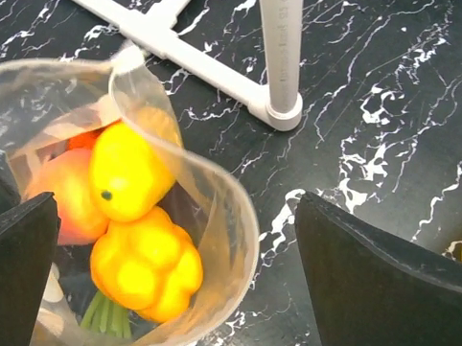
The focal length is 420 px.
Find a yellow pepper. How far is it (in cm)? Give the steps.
Location: (145, 257)
Endpoints: (109, 228), (187, 306)
Size in the image = sqrt((187 - 109)^2 + (306 - 228)^2) = 110 px
Real size ≈ 7.2 cm
Depth = focal length * real size / size in the image = 420 * 7.2 / 110 = 27.5 cm
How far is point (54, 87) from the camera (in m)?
0.210
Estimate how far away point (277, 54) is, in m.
0.284
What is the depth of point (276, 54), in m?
0.284
